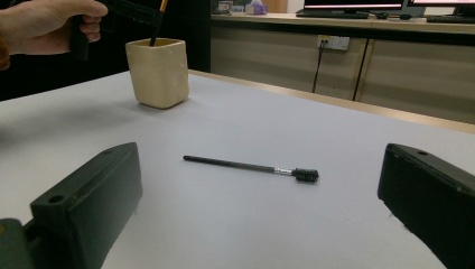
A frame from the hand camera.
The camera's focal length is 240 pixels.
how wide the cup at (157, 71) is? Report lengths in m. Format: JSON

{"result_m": 0.098}

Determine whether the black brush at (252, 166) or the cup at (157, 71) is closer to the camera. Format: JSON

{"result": "black brush"}

